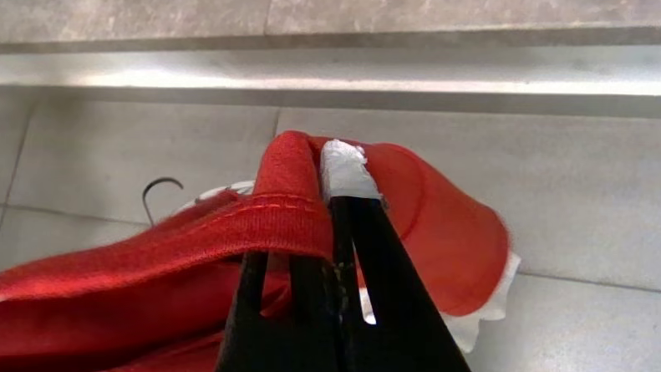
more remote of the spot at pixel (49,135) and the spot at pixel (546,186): the spot at pixel (49,135)
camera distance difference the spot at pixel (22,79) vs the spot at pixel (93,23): 0.276 m
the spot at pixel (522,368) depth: 0.768 m
